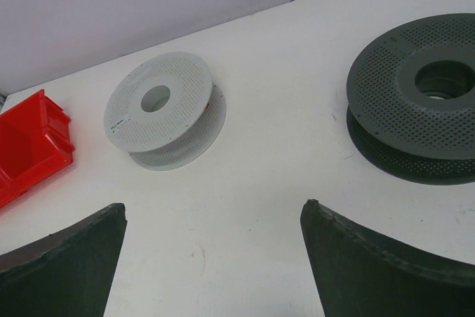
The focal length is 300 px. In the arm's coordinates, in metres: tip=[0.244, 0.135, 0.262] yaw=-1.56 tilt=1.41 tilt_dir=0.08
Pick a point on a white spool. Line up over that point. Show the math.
White spool: pixel (163, 119)
Spot straight below the gripper: (292, 285)
Gap right in the picture: about -0.152 m
Gap up in the picture: about 0.235 m
Picture right, in the arm's axes = (cos(yaw), sin(yaw)) = (cos(-1.56), sin(-1.56)) = (0.011, -1.000)
Picture up, in the arm's axes = (-sin(yaw), cos(yaw)) = (1.000, 0.011)
Move = gap right * picture right + gap up * picture up = -0.152 * (0.011, -1.000) + 0.235 * (1.000, 0.011) = (0.233, 0.155) m
New position = tip + move = (0.244, 0.135) + (0.233, 0.155) = (0.477, 0.290) m
Length of the move = sqrt(0.233^2 + 0.155^2) = 0.280 m
Already lined up (within 0.02 m)? 0.280 >= 0.02, so no
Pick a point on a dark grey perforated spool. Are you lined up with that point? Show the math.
Dark grey perforated spool: pixel (419, 59)
Spot straight below the gripper: (292, 285)
Gap right in the picture: about 0.184 m
Gap up in the picture: about 0.226 m
Picture right, in the arm's axes = (cos(yaw), sin(yaw)) = (cos(-1.56), sin(-1.56)) = (0.011, -1.000)
Picture up, in the arm's axes = (-sin(yaw), cos(yaw)) = (1.000, 0.011)
Move = gap right * picture right + gap up * picture up = 0.184 * (0.011, -1.000) + 0.226 * (1.000, 0.011) = (0.228, -0.182) m
New position = tip + move = (0.244, 0.135) + (0.228, -0.182) = (0.472, -0.047) m
Length of the move = sqrt(0.228^2 + (-0.182)^2) = 0.292 m
Lined up (within 0.02 m)? 0.292 >= 0.02, so no
